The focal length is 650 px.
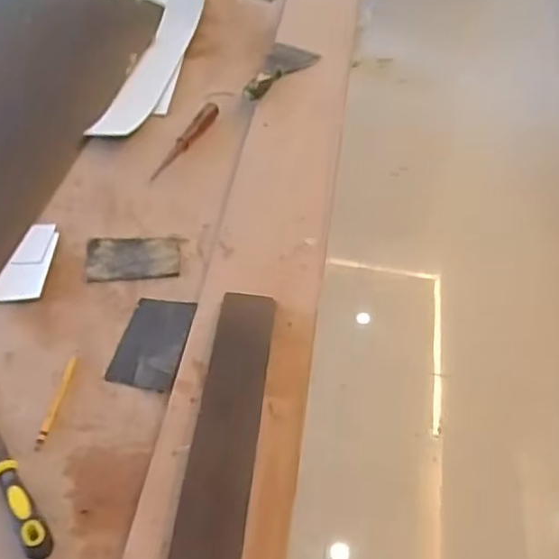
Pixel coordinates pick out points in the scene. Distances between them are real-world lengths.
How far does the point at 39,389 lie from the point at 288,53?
0.750m

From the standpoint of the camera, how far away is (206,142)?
997 mm

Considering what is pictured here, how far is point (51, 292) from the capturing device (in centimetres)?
78.7

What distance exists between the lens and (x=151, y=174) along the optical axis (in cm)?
94.4

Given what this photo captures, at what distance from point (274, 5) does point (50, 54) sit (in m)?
0.483

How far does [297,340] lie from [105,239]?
0.295 m

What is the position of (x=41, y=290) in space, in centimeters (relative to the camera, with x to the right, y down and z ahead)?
(-29.2, 1.4, 78.7)

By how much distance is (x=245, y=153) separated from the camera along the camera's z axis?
3.238 feet

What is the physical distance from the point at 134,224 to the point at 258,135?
10.40 inches

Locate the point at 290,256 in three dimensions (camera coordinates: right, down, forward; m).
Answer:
(0.015, -0.030, 0.850)

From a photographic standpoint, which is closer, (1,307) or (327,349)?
(1,307)

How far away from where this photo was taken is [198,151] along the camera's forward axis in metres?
0.984

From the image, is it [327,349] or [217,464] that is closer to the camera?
[217,464]

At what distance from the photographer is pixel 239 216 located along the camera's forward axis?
2.952 ft

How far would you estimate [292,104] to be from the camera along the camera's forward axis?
107.0 centimetres

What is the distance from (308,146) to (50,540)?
65.6 cm

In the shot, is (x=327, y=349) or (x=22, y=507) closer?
(x=22, y=507)

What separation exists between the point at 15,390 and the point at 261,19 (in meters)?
0.932

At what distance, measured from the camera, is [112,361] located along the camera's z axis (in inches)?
28.64

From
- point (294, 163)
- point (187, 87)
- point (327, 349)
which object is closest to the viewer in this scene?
point (294, 163)

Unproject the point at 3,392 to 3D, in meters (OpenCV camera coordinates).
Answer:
(-0.297, 0.122, 0.691)

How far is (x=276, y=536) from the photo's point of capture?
58.8 cm

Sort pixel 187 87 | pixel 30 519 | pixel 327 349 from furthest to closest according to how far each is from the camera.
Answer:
pixel 327 349, pixel 187 87, pixel 30 519
